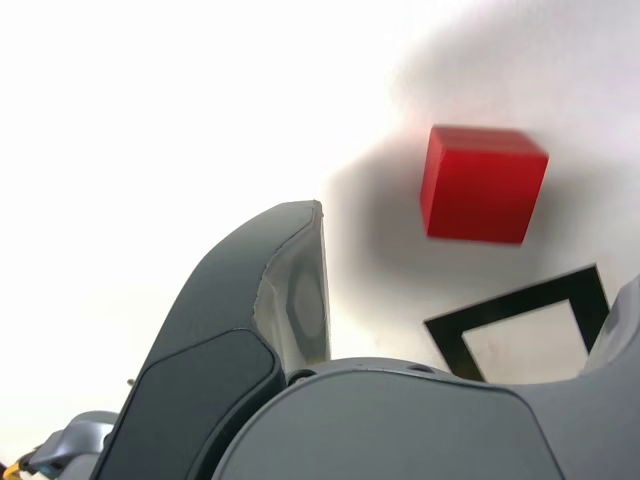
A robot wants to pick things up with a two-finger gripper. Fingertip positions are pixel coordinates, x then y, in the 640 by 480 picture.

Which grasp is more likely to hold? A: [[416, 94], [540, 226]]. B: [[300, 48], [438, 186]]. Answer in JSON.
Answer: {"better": "A", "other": "finger_hits_object"}

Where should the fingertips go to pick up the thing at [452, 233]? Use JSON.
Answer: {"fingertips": [[455, 251], [474, 82]]}

